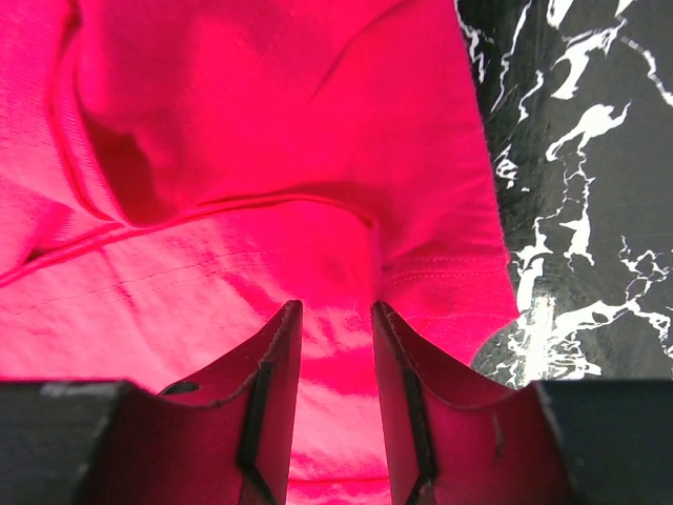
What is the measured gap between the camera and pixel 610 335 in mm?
163

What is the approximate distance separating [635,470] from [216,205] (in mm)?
122

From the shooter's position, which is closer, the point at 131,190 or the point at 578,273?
the point at 131,190

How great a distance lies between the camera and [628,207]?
0.432ft

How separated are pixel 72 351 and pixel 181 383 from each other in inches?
5.21

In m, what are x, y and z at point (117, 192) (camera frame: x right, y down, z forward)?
(-0.050, -0.015, 0.092)

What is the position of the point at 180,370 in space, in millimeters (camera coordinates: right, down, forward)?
(-69, 49, 177)

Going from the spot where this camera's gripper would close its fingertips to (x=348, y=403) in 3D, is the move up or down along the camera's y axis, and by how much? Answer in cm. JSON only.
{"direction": "down", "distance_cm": 4.7}

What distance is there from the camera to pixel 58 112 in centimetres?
8.1

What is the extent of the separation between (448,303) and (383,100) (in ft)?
0.239

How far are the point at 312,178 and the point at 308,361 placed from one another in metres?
0.081

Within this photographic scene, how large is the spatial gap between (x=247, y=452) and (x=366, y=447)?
161 mm

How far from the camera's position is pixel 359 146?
0.399 ft

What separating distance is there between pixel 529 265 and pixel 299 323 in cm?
8.5

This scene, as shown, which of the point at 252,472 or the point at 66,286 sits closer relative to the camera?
the point at 252,472

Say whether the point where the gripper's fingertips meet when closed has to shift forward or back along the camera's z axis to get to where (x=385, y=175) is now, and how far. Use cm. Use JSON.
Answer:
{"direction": "back", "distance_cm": 2.3}

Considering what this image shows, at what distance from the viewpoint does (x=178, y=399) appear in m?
0.066

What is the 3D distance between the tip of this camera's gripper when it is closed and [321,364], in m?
0.035

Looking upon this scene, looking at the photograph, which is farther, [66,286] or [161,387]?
[161,387]

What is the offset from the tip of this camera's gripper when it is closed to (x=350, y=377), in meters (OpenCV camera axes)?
(0.006, 0.032, 0.027)

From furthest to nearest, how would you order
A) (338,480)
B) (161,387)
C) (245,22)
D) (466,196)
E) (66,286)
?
(338,480), (161,387), (66,286), (466,196), (245,22)

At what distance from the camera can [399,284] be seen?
0.146 metres

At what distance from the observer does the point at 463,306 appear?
14.7cm

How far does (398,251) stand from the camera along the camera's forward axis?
0.460ft

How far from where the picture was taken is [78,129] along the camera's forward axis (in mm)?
82

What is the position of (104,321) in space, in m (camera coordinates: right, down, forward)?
(-0.094, 0.026, 0.163)

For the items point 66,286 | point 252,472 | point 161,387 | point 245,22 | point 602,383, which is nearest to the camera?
point 602,383
